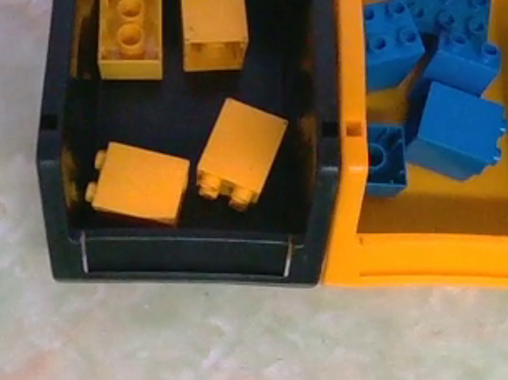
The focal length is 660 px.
Toward which side of the image, left or right, must the blue brick located at (453,130) move to be horizontally centred?
Answer: Left.
Is the 0.1m opening of the gripper too small for the blue brick located at (453,130)? Answer yes or no.
Answer: No.
